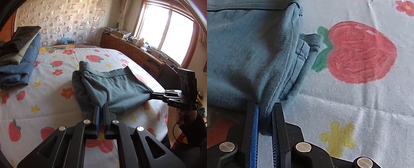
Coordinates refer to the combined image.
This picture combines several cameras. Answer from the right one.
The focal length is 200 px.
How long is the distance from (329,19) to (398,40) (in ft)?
0.246

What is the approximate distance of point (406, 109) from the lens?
15.0 cm

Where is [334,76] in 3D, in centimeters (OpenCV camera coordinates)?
(1.9, -0.5, 17.1)

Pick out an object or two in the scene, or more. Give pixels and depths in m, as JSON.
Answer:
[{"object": "pants", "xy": [208, 44], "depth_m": 0.159}]

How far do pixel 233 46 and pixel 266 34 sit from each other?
0.091 feet

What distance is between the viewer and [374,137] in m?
0.139

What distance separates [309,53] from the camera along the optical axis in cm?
18.0

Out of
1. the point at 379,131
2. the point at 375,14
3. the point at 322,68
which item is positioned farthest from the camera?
the point at 375,14

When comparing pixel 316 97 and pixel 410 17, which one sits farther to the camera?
pixel 410 17

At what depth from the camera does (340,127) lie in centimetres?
14.5

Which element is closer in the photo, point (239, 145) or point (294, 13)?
point (239, 145)

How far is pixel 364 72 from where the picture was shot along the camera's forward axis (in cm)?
17.3

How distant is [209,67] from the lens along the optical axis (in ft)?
0.480

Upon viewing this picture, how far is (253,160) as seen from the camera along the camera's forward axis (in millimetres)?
78

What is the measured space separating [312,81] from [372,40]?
0.074 metres

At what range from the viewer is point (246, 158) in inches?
3.04

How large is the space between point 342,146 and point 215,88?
9.4 centimetres

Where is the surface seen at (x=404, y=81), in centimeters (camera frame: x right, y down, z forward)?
(7.8, 0.0, 16.6)
